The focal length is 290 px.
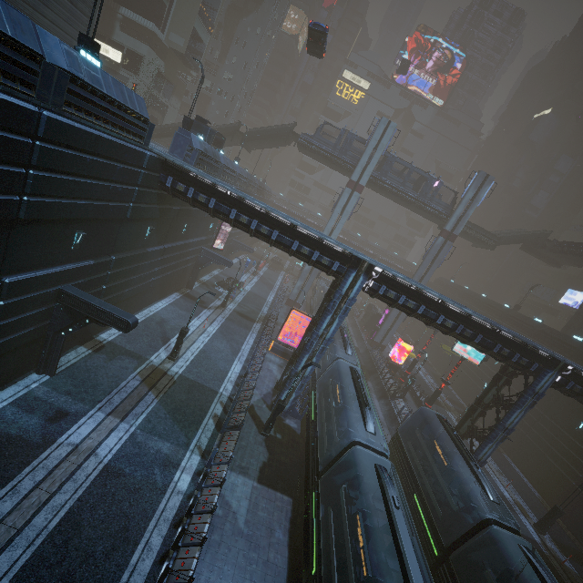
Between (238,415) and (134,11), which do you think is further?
(134,11)

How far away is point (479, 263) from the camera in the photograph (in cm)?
7688

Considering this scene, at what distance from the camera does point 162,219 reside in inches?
789

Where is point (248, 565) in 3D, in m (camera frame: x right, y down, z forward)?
(-1.69, 10.68, 11.38)

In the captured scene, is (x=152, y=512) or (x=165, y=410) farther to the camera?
(x=165, y=410)

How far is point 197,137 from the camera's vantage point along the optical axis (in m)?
21.0

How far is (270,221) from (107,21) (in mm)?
42678

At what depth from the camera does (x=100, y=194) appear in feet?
42.5

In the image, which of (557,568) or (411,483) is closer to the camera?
(411,483)

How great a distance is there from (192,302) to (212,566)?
2179 centimetres

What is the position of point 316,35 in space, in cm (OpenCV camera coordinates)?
(211, -2155, 2450)

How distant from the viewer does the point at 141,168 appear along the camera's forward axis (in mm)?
15180

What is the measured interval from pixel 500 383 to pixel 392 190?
88.7 ft

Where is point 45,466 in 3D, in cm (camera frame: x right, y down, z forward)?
(-946, 673, 1119)

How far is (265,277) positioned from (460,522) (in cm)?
4061

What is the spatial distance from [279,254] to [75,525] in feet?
235

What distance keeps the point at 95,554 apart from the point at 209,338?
52.1ft

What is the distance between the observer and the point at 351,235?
79625mm

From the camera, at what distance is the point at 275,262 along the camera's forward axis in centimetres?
5950

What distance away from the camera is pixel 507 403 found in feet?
66.4

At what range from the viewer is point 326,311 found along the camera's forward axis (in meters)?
18.1

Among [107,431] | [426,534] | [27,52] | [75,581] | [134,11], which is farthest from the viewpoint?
[134,11]

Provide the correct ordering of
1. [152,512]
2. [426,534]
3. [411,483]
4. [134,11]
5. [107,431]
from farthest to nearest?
[134,11] → [411,483] → [426,534] → [107,431] → [152,512]
